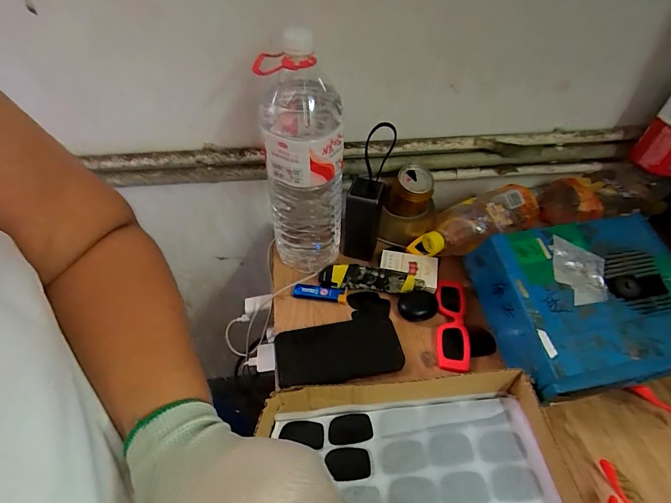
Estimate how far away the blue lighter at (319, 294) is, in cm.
55.0
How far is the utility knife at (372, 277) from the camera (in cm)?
55.2
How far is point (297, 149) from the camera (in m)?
0.450
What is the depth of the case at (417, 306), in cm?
53.4
